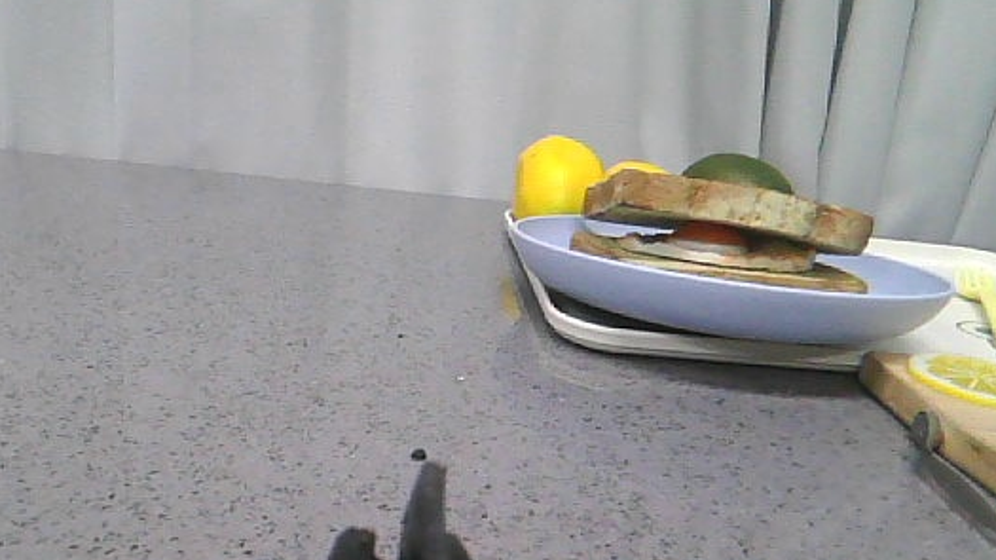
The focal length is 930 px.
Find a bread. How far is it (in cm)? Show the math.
Position in the image: (729, 205)
Opposite edges: (587, 190), (871, 230)
Size in the image = √((871 − 587)² + (230 − 190)²) = 287 px
True size ≈ 14.5 cm
Distance from the camera = focal length × true size / size in the image = 930 × 14.5 / 287 = 47.0 cm
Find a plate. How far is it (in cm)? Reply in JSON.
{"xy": [710, 297], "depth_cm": 40.8}
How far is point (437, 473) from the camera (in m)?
0.146
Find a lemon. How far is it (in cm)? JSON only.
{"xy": [558, 173], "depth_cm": 62.3}
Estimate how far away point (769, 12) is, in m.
0.711
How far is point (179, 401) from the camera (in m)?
0.365
